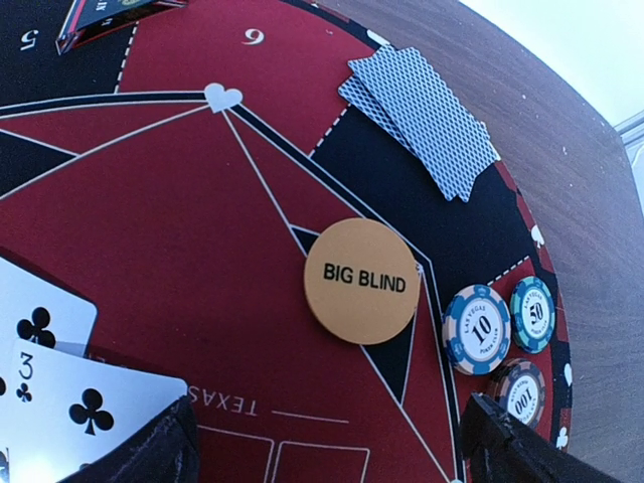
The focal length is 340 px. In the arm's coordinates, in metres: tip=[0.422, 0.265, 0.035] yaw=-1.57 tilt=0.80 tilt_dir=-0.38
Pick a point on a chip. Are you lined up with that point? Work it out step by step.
Chip: pixel (477, 326)
Going straight down, the gripper lands at: (312, 411)
Gap right in the image: about 0.071 m
Gap up in the image: about 0.028 m
Image right, in the arm's axes = (cos(yaw), sin(yaw)) = (cos(-1.57), sin(-1.57)) = (0.001, -1.000)
Image up, in the arm's axes = (-sin(yaw), cos(yaw)) = (1.000, 0.001)
Move = gap right * image right + gap up * image up = 0.071 * (0.001, -1.000) + 0.028 * (1.000, 0.001) = (0.028, -0.071) m
New position = tip + move = (0.422, 0.265) + (0.028, -0.071) = (0.450, 0.194) m
Length of the move = sqrt(0.028^2 + (-0.071)^2) = 0.076 m
Lined up (within 0.02 m)? 0.076 >= 0.02, so no
